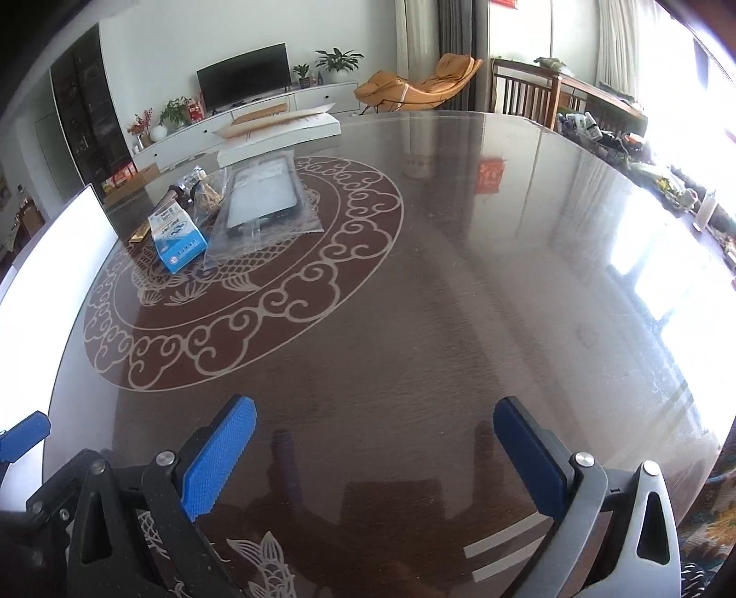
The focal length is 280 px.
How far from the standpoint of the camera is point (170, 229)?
209mm

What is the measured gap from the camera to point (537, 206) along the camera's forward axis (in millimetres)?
235

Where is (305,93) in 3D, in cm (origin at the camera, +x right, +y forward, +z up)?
(-63.6, 201.7, 210.5)

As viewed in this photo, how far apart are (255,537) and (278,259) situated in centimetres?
18.1

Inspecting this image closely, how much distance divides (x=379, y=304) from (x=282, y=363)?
6.5 cm

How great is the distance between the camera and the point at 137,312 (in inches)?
7.15

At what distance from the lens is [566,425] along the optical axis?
0.112 m

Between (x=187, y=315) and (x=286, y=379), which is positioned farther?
(x=187, y=315)

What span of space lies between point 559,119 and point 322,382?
1034mm

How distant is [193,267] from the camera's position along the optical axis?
0.683 ft

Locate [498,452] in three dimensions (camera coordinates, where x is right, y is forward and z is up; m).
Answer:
(0.058, 0.110, -0.062)

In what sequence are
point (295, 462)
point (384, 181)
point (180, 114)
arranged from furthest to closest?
point (180, 114) > point (384, 181) > point (295, 462)

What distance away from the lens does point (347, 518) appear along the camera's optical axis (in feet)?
0.321

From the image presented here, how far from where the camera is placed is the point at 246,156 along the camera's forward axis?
37.2 cm

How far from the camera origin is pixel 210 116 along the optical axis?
1927 millimetres

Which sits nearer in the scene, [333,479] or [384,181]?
[333,479]

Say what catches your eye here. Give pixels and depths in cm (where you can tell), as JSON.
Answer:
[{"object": "white flat box", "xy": [281, 129], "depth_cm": 38.7}, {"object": "bright white panel", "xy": [55, 258]}, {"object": "tan flat packet", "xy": [140, 236], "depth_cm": 26.1}]

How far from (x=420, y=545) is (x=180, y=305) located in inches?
8.57
